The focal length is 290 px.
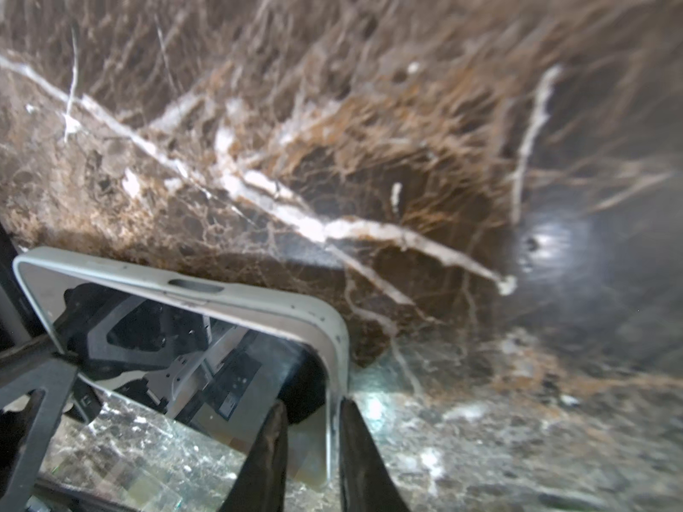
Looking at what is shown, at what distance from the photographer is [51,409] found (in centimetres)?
12.7

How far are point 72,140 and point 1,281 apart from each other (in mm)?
97

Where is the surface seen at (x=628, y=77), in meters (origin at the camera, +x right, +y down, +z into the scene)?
(0.048, -0.028, 0.053)

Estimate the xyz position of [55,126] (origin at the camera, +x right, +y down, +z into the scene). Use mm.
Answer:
(-98, -41, 88)

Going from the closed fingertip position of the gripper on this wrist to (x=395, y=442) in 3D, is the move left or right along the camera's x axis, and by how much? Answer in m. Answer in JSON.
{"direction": "right", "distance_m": 0.030}

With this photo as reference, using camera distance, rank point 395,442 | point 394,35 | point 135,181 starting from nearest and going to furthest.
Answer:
point 394,35 < point 135,181 < point 395,442

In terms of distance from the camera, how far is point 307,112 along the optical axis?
67mm

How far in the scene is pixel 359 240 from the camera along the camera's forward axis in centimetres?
7.9

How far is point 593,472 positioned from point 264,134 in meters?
0.13

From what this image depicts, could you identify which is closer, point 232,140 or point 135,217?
point 232,140

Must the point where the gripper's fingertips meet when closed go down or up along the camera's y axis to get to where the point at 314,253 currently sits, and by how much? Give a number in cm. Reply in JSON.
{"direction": "up", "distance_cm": 5.0}

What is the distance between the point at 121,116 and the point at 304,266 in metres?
0.07

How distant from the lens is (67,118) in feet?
0.28

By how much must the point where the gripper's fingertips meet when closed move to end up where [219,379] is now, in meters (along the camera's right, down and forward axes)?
(-0.038, -0.004, 0.015)

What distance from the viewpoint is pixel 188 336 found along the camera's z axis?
105 millimetres

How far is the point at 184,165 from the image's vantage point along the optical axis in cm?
8.2

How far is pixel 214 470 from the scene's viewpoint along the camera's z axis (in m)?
0.17

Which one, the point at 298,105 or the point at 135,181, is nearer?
the point at 298,105

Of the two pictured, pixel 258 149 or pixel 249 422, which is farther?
pixel 249 422

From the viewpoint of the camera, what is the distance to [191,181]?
84 millimetres

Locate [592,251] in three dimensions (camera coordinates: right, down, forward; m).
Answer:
(0.053, -0.001, 0.066)

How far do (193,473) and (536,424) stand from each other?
0.663 feet

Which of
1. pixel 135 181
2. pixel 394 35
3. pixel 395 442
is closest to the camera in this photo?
pixel 394 35

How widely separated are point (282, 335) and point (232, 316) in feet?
0.06

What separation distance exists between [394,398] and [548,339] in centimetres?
4.9

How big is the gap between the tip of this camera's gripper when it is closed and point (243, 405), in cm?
3.4

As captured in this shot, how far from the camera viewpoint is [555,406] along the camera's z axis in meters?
0.09
